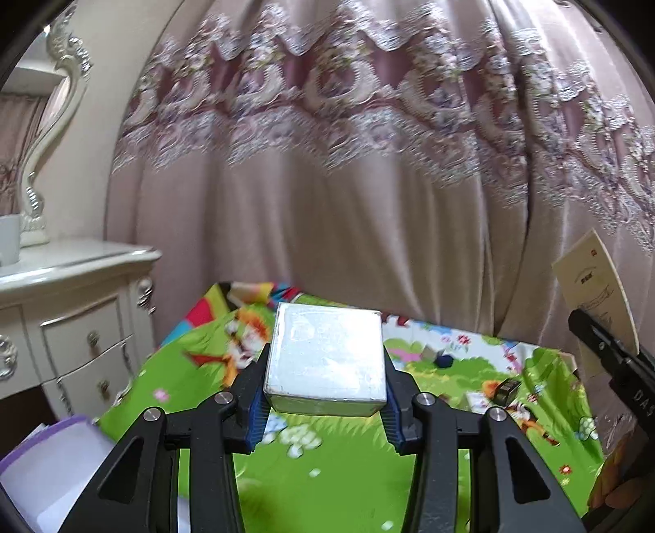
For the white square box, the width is 1.7 inches.
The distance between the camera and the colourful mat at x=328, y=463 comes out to 10.2 inches.
